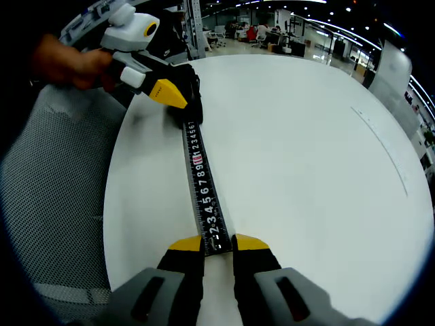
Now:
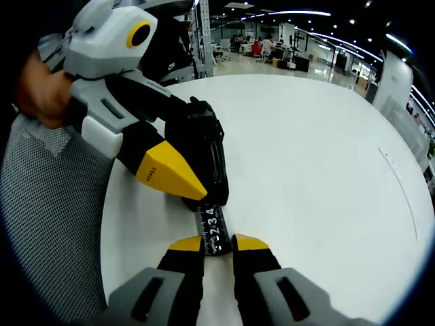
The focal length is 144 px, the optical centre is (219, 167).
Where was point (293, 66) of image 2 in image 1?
[289, 50]
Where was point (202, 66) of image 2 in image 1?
[195, 51]
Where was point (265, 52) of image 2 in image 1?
[260, 37]
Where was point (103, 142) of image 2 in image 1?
[135, 78]
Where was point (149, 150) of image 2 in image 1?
[159, 79]
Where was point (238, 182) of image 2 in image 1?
[213, 114]
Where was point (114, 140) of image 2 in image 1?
[141, 76]
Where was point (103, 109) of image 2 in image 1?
[134, 64]
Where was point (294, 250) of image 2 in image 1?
[254, 152]
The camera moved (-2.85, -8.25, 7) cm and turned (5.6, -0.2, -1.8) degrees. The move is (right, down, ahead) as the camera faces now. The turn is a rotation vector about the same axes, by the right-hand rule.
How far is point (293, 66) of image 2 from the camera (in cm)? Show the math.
In image 1: (289, 50)
Lens distortion: too large to triangulate
Estimated depth: about 291.2 cm
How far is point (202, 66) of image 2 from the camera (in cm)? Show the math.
In image 1: (195, 51)
Lens distortion: too large to triangulate
Estimated depth: about 73.2 cm
